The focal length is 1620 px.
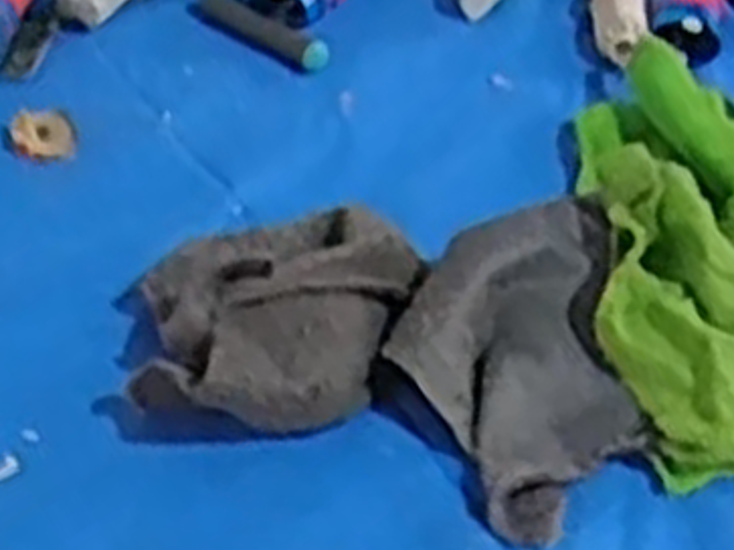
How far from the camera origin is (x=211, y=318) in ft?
1.80

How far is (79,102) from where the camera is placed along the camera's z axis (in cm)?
67.6

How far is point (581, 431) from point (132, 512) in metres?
0.16

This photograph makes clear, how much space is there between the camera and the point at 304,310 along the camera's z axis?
1.805ft

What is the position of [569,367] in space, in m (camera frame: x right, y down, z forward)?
(0.072, 0.033, 0.572)

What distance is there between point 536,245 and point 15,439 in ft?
0.65

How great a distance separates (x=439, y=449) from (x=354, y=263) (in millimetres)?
78

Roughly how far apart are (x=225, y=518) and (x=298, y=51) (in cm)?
25.5

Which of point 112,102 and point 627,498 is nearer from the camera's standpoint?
point 627,498

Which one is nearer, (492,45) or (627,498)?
(627,498)

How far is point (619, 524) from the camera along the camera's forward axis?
0.53m

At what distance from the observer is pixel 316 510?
52.2 centimetres

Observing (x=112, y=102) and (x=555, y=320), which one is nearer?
(x=555, y=320)

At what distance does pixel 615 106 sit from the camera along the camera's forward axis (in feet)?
2.29

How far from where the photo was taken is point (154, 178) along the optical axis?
64.4cm

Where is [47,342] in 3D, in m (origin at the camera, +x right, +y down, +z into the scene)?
(-0.114, 0.024, 0.575)

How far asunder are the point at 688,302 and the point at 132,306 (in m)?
0.20

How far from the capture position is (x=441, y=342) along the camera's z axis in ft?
1.83

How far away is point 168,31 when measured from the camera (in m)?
0.72

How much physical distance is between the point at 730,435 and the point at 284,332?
6.04 inches

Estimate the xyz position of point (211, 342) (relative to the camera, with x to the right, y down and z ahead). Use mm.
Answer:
(-52, 23, 539)
